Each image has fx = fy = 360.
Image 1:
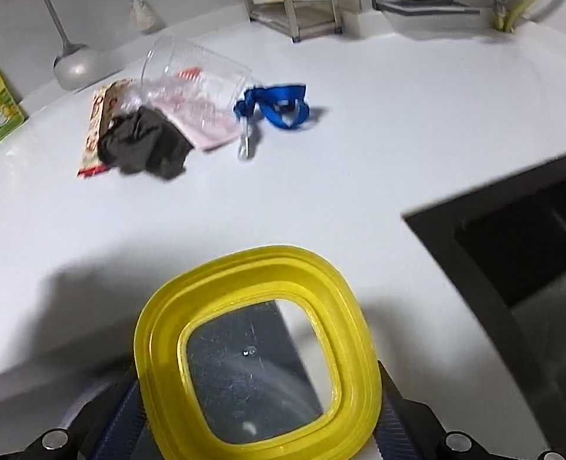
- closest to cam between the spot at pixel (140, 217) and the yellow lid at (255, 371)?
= yellow lid at (255, 371)
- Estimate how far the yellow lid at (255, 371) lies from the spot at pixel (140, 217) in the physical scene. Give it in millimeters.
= 157
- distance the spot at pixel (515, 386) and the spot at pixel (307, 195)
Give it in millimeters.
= 176
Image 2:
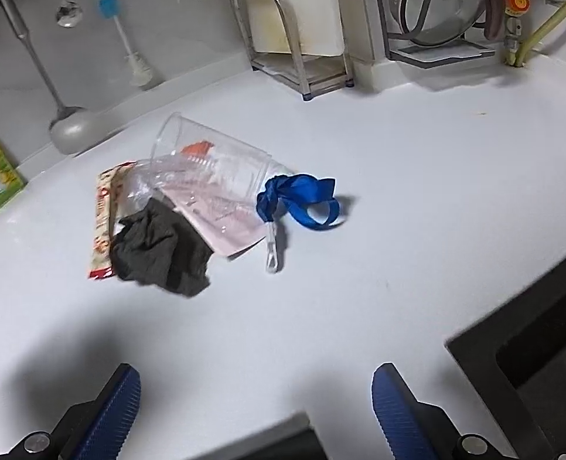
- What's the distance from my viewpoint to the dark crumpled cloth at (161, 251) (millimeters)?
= 268
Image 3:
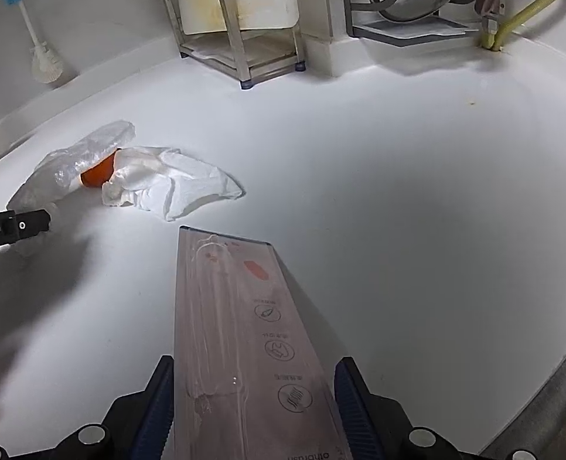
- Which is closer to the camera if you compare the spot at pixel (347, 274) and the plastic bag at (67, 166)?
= spot at pixel (347, 274)
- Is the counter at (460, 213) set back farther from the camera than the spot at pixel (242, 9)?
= Nope
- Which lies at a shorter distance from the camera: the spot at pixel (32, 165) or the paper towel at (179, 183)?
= paper towel at (179, 183)
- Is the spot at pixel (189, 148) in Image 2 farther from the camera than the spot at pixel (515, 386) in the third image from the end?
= Yep
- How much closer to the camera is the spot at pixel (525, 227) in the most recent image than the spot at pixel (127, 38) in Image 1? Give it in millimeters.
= 370
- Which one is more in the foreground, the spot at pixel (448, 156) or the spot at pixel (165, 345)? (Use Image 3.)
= spot at pixel (165, 345)
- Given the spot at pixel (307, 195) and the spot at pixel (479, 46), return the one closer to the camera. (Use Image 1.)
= spot at pixel (307, 195)
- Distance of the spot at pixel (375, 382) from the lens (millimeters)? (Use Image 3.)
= 145
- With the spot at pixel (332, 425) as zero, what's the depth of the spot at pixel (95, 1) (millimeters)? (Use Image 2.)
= 264
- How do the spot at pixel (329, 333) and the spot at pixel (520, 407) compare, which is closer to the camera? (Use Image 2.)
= spot at pixel (520, 407)
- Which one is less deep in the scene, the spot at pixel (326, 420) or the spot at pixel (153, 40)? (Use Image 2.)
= spot at pixel (326, 420)
